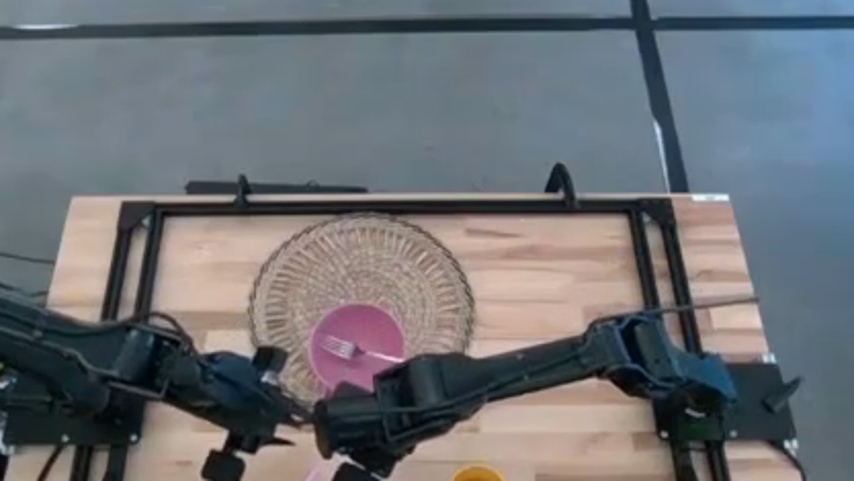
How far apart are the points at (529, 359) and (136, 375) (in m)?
0.415
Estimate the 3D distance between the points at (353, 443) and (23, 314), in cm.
38.3
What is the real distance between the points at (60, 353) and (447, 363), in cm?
41.0
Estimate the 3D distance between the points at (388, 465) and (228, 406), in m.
0.208
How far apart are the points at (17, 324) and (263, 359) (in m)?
0.268
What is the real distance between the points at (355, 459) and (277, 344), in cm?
17.1
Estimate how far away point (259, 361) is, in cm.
79.4
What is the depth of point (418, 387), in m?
0.651
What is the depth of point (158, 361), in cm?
66.3
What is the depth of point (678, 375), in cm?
69.5
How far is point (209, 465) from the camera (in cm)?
75.8
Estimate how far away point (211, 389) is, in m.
0.762
